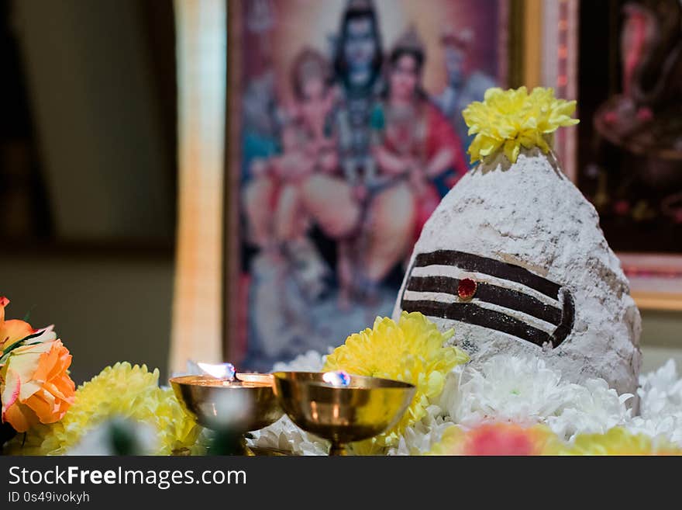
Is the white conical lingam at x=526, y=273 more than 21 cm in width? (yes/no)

No.

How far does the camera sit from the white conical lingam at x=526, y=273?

Its depth is about 0.500 m.

